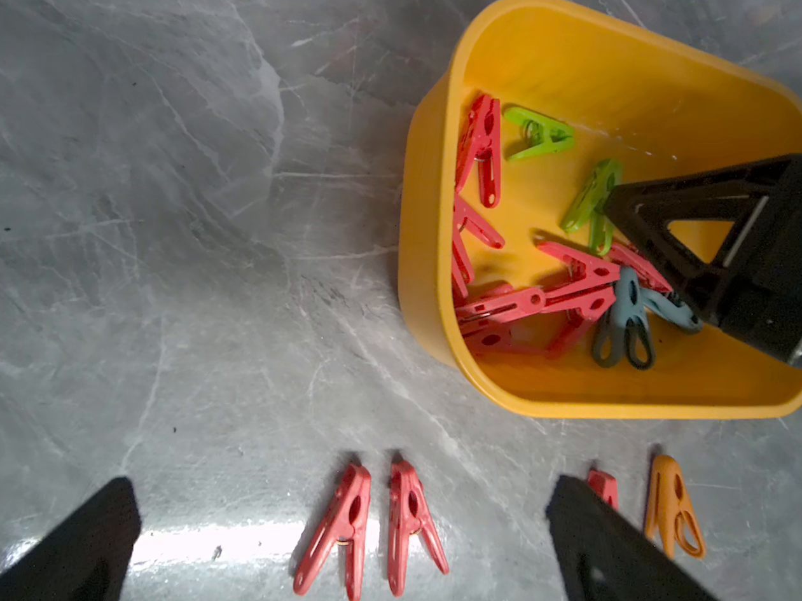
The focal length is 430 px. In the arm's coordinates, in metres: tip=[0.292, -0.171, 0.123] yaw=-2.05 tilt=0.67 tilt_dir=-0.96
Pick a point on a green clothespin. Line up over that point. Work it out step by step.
Green clothespin: at (586, 211)
Where the gripper would land: (272, 399)
Error right in the picture ≈ 0.180 m
Error up in the picture ≈ 0.092 m
Picture right, in the arm's axes = (cos(yaw), sin(yaw)) = (cos(-2.05), sin(-2.05)) = (-0.461, -0.887)
Picture up, in the arm's axes = (-sin(yaw), cos(yaw)) = (0.887, -0.461)
Move = error right × picture right + error up × picture up = 0.180 × (-0.461, -0.887) + 0.092 × (0.887, -0.461) = (-0.001, -0.202) m
Goal = tip + move = (0.292, -0.171) + (-0.001, -0.202) = (0.291, -0.373) m
Distance to move = √((-0.001)² + (-0.202)²) = 0.202 m
Lined up before moving (within 0.02 m)? 0.202 ≥ 0.02, so no
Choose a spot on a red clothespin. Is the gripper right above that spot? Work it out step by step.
Red clothespin: at (412, 521)
Where the gripper would land: (272, 399)
Error right in the picture ≈ 0.067 m
Error up in the picture ≈ -0.057 m
Picture right, in the arm's axes = (cos(yaw), sin(yaw)) = (cos(-2.05), sin(-2.05)) = (-0.461, -0.887)
Picture up, in the arm's axes = (-sin(yaw), cos(yaw)) = (0.887, -0.461)
Move = error right × picture right + error up × picture up = 0.067 × (-0.461, -0.887) + (-0.057) × (0.887, -0.461) = (-0.081, -0.033) m
Goal = tip + move = (0.292, -0.171) + (-0.081, -0.033) = (0.211, -0.204) m
Distance to move = √((-0.081)² + (-0.033)²) = 0.087 m
Lined up (within 0.02 m)? 0.087 ≥ 0.02, so no
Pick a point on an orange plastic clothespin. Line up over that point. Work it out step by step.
Orange plastic clothespin: at (671, 511)
Where the gripper would land: (272, 399)
Error right in the picture ≈ 0.239 m
Error up in the picture ≈ -0.075 m
Picture right, in the arm's axes = (cos(yaw), sin(yaw)) = (cos(-2.05), sin(-2.05)) = (-0.461, -0.887)
Picture up, in the arm's axes = (-sin(yaw), cos(yaw)) = (0.887, -0.461)
Move = error right × picture right + error up × picture up = 0.239 × (-0.461, -0.887) + (-0.075) × (0.887, -0.461) = (-0.177, -0.177) m
Goal = tip + move = (0.292, -0.171) + (-0.177, -0.177) = (0.115, -0.348) m
Distance to move = √((-0.177)² + (-0.177)²) = 0.250 m
Lined up before moving (within 0.02 m)? 0.250 ≥ 0.02, so no
